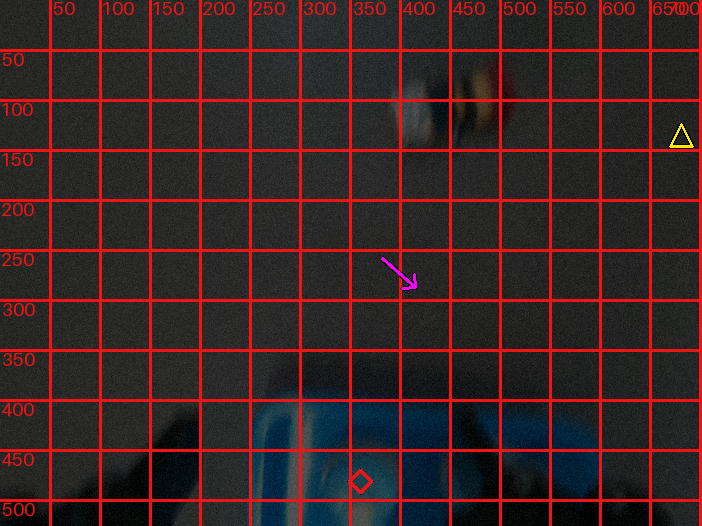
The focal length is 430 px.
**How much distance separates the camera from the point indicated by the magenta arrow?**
32.2 centimeters.

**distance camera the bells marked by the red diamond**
30.8 centimeters.

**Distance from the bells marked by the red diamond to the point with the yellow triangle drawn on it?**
33.7 centimeters.

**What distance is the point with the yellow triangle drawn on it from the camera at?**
29.6 centimeters.

